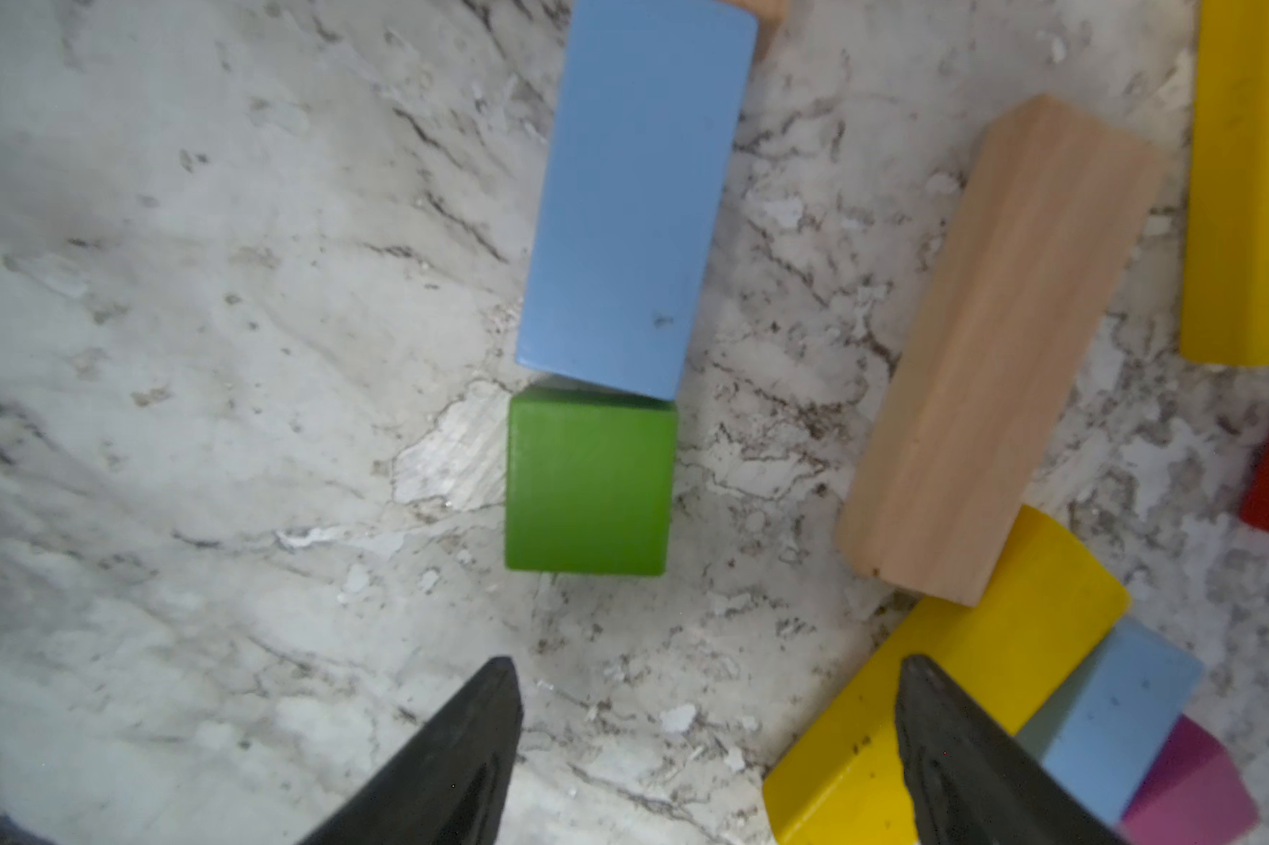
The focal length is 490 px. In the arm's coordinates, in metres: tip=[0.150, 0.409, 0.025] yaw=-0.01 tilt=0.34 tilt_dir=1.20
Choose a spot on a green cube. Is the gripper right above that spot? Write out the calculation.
Green cube: pixel (589, 483)
Where the gripper would land: (689, 635)
Offset right in the image: about -0.020 m
Offset up in the image: about 0.040 m
Image right, in the arm's axes = (cos(yaw), sin(yaw)) = (cos(-0.01), sin(-0.01)) = (1.000, -0.010)
Image up, in the arm's axes = (-sin(yaw), cos(yaw)) = (0.010, 1.000)
Move = offset right * image right + offset up * image up = -0.020 * (1.000, -0.010) + 0.040 * (0.010, 1.000) = (-0.020, 0.040) m
Target = tip + move = (0.150, 0.409) + (-0.020, 0.040) = (0.130, 0.449) m
Length of the move = sqrt((-0.020)^2 + 0.040^2) = 0.045 m
Lined up (within 0.02 m)? 0.045 >= 0.02, so no
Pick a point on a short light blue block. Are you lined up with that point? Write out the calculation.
Short light blue block: pixel (1115, 695)
Where the gripper would land: (689, 635)
Offset right in the image: about 0.097 m
Offset up in the image: about -0.012 m
Image right, in the arm's axes = (cos(yaw), sin(yaw)) = (cos(-0.01), sin(-0.01)) = (1.000, -0.010)
Image up, in the arm's axes = (-sin(yaw), cos(yaw)) = (0.010, 1.000)
Move = offset right * image right + offset up * image up = 0.097 * (1.000, -0.010) + (-0.012) * (0.010, 1.000) = (0.097, -0.013) m
Target = tip + move = (0.150, 0.409) + (0.097, -0.013) = (0.247, 0.396) m
Length of the move = sqrt(0.097^2 + (-0.013)^2) = 0.098 m
Lined up (within 0.02 m)? 0.098 >= 0.02, so no
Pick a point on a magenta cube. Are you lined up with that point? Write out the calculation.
Magenta cube: pixel (1191, 792)
Where the gripper would land: (689, 635)
Offset right in the image: about 0.122 m
Offset up in the image: about -0.039 m
Image right, in the arm's axes = (cos(yaw), sin(yaw)) = (cos(-0.01), sin(-0.01)) = (1.000, -0.010)
Image up, in the arm's axes = (-sin(yaw), cos(yaw)) = (0.010, 1.000)
Move = offset right * image right + offset up * image up = 0.122 * (1.000, -0.010) + (-0.039) * (0.010, 1.000) = (0.122, -0.040) m
Target = tip + move = (0.150, 0.409) + (0.122, -0.040) = (0.272, 0.369) m
Length of the move = sqrt(0.122^2 + (-0.040)^2) = 0.128 m
Lined up (within 0.02 m)? 0.128 >= 0.02, so no
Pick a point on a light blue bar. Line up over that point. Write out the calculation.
Light blue bar: pixel (636, 187)
Where the gripper would land: (689, 635)
Offset right in the image: about -0.011 m
Offset up in the image: about 0.087 m
Image right, in the arm's axes = (cos(yaw), sin(yaw)) = (cos(-0.01), sin(-0.01)) = (1.000, -0.010)
Image up, in the arm's axes = (-sin(yaw), cos(yaw)) = (0.010, 1.000)
Move = offset right * image right + offset up * image up = -0.011 * (1.000, -0.010) + 0.087 * (0.010, 1.000) = (-0.010, 0.087) m
Target = tip + move = (0.150, 0.409) + (-0.010, 0.087) = (0.140, 0.496) m
Length of the move = sqrt((-0.010)^2 + 0.087^2) = 0.088 m
Lined up to begin with (within 0.02 m)? 0.088 >= 0.02, so no
